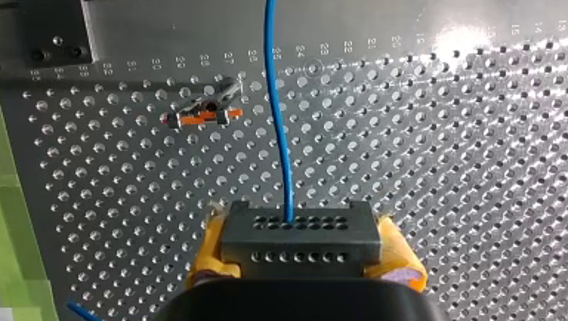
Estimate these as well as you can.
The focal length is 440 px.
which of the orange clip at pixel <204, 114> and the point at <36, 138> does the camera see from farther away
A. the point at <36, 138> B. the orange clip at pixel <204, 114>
A
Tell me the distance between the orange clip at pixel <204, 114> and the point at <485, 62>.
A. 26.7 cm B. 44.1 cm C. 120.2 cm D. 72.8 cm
A
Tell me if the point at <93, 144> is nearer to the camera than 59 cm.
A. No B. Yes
B
